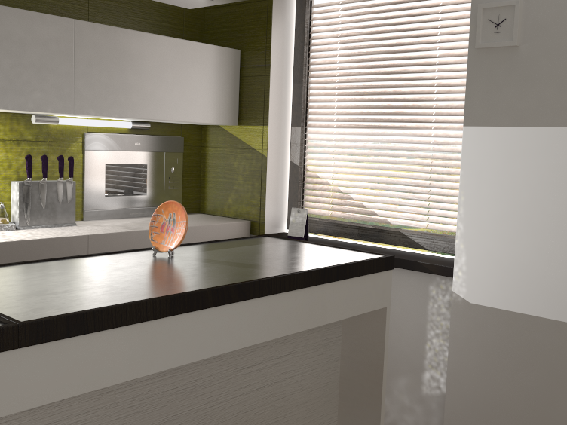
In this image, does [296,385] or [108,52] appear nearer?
[296,385]

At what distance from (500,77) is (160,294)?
1.74 metres

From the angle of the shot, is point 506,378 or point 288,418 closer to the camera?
point 288,418

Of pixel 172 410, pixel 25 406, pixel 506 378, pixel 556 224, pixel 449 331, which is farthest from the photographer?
pixel 449 331

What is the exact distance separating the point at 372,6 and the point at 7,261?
2.17 metres

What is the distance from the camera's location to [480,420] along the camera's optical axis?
287cm

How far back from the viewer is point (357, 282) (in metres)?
2.36

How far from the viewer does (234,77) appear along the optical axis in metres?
3.84

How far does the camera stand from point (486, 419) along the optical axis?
112 inches

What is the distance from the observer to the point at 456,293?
9.56 ft

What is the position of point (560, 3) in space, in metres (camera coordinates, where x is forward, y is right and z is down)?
(2.56, 1.07, -0.81)

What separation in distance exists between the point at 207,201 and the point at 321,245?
1.55 metres

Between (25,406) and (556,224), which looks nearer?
(25,406)

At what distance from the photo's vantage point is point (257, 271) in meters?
2.12

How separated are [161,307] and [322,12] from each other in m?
2.47

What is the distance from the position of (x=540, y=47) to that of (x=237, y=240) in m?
1.44

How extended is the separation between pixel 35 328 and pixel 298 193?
250 centimetres

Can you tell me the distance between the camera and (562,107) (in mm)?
2573

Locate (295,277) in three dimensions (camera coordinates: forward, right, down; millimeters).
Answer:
(2090, 37, 204)

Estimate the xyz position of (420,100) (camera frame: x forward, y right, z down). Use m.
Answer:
(3.32, 0.68, -0.56)

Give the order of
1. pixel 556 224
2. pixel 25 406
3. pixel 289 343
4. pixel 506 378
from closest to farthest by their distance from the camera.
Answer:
pixel 25 406 < pixel 289 343 < pixel 556 224 < pixel 506 378

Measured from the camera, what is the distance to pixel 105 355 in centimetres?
160

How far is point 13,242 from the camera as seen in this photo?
2821mm
